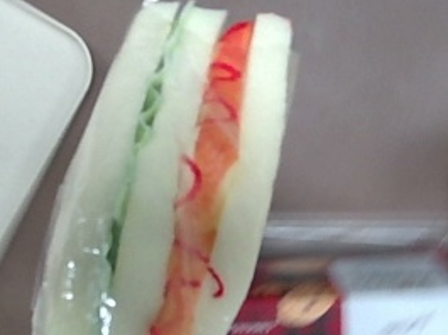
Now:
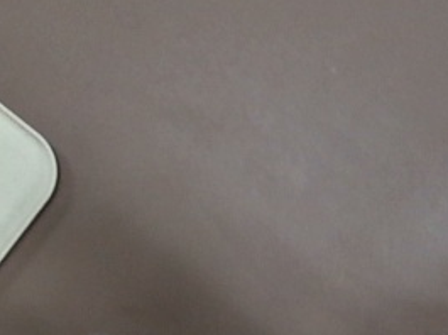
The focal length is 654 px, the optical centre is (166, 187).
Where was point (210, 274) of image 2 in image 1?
hidden
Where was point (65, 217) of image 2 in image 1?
hidden
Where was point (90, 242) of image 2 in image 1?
hidden
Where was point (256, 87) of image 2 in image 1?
out of view
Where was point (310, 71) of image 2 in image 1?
out of view
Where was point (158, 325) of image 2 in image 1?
hidden
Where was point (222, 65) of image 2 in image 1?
out of view
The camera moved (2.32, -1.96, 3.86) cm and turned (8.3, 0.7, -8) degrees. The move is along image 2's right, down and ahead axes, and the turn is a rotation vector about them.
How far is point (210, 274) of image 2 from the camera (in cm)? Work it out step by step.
Same point in image 1: hidden, so can't triangulate
Estimated depth: about 46.5 cm
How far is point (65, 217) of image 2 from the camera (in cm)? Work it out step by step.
Same point in image 1: hidden, so can't triangulate
Estimated depth: about 47.4 cm
